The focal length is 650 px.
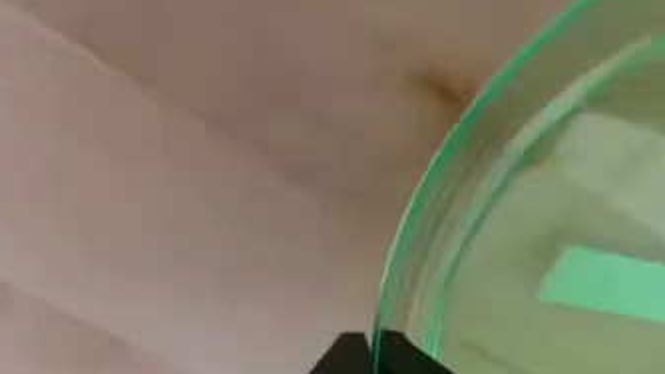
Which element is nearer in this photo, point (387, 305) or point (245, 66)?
point (245, 66)

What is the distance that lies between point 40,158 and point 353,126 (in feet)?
0.175

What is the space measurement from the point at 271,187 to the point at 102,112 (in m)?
0.031

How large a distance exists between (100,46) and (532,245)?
85 mm

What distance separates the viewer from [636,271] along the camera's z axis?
129 millimetres

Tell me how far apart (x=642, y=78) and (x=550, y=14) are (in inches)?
1.00

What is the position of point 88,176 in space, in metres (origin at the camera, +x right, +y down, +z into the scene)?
(-0.042, -0.002, 0.110)

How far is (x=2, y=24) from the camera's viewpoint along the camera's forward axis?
0.097 meters

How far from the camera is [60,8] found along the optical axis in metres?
0.097

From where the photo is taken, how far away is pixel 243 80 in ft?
0.340

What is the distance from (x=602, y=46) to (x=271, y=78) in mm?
55

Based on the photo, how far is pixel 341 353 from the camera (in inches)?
3.66

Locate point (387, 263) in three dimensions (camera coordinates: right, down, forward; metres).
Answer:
(0.010, 0.015, 0.122)

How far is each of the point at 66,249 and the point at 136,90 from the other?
3.5cm

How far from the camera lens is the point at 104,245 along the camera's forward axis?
116 mm

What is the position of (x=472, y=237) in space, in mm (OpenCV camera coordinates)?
(26, 10, 123)

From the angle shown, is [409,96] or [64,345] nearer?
[409,96]

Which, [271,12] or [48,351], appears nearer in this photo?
[271,12]

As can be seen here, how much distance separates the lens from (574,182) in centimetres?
12.1

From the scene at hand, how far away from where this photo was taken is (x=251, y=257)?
0.392ft

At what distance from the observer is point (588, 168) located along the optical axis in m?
0.120
